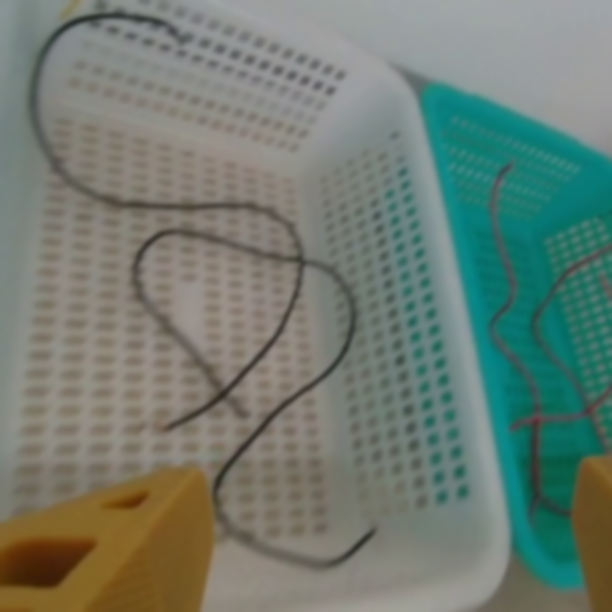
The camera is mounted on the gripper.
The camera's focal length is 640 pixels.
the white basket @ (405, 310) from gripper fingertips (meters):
0.309
